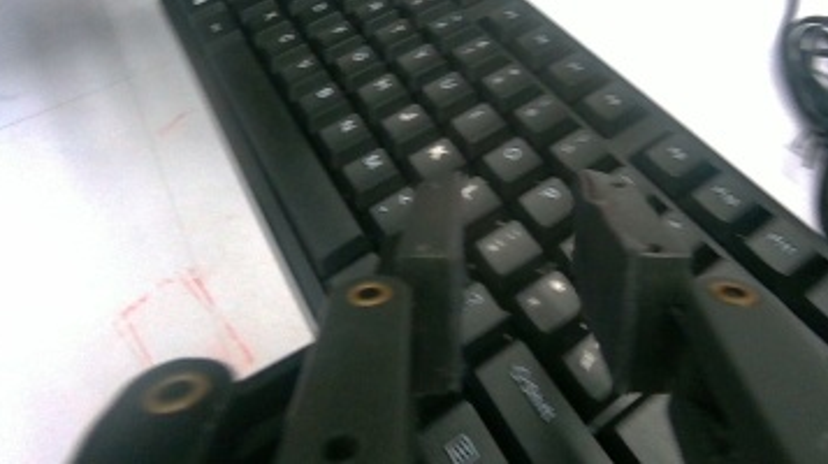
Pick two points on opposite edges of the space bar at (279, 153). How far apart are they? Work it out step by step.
Physical size ≈ 1.7 cm
Edges: (261, 164), (306, 139)
Apparent size = sqrt((306 - 261)^2 + (164 - 139)^2) = 51 px
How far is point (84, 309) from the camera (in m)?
0.158
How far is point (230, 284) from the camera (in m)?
0.161
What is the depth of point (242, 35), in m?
0.204
